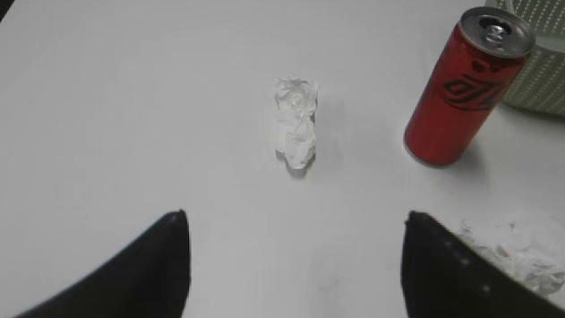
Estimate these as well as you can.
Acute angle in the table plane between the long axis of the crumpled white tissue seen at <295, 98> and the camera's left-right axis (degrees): 88
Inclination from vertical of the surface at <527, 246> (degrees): 76
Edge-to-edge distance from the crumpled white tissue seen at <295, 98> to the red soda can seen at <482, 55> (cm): 8.3
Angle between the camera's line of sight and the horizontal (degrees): 55
